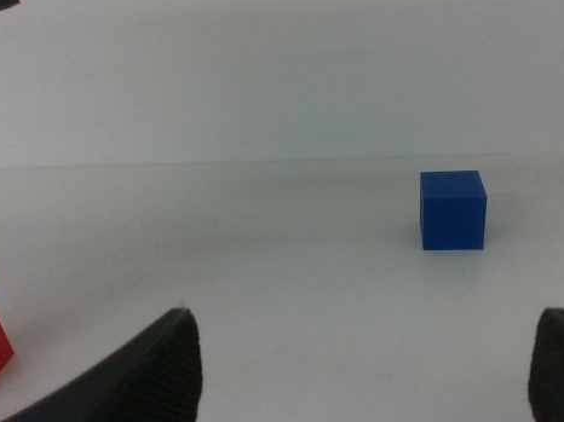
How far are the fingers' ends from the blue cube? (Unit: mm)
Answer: 327
